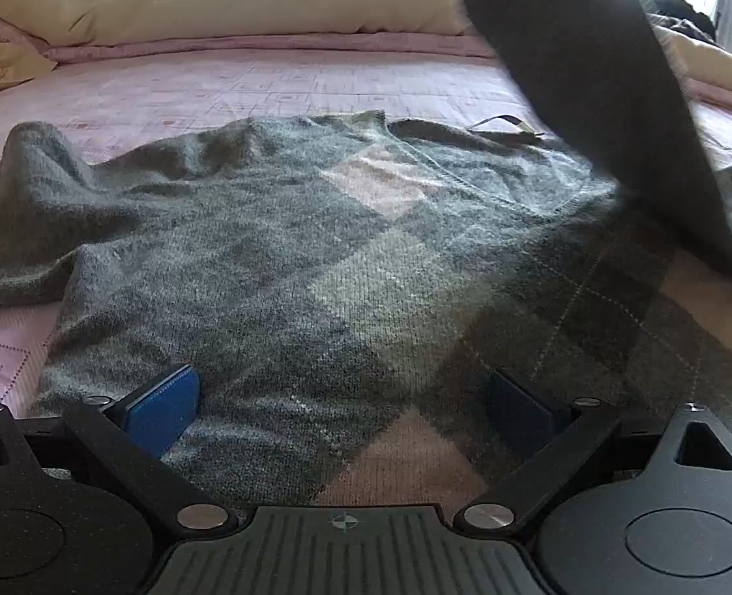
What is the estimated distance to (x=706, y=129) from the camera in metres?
0.457

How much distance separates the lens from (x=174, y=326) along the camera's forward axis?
0.496 feet

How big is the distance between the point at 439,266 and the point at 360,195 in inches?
2.64

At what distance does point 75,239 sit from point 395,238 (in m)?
0.140

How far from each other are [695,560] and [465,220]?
0.616 feet

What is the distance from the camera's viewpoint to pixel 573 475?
0.073 meters

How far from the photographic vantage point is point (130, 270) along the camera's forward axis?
6.69 inches

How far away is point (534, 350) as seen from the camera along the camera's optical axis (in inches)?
6.03

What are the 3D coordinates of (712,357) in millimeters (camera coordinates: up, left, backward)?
(-26, -134, -152)

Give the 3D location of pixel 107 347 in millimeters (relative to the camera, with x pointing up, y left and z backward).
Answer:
(-17, 83, -140)

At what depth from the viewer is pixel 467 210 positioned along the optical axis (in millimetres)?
228

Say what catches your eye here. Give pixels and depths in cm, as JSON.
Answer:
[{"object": "grey argyle sweater", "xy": [322, 244], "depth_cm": 19.8}, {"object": "pink bedspread", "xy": [233, 87], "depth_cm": 41.4}]

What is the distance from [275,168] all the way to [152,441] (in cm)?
18.2

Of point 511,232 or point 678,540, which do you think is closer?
point 678,540

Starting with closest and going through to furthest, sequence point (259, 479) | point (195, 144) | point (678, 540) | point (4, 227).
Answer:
1. point (678, 540)
2. point (259, 479)
3. point (4, 227)
4. point (195, 144)

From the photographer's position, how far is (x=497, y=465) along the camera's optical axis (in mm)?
121

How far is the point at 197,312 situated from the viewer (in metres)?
0.158

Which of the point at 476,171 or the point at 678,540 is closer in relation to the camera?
the point at 678,540
